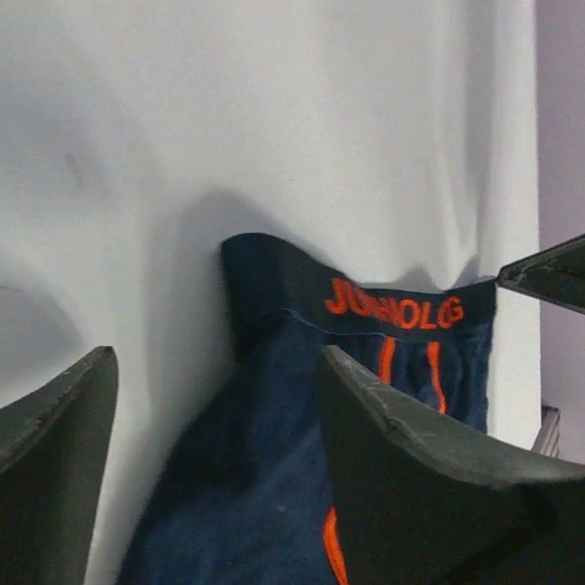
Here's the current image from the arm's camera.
how much left or right till im lined up with the navy cloth at x=273, y=486 0.021 m right.
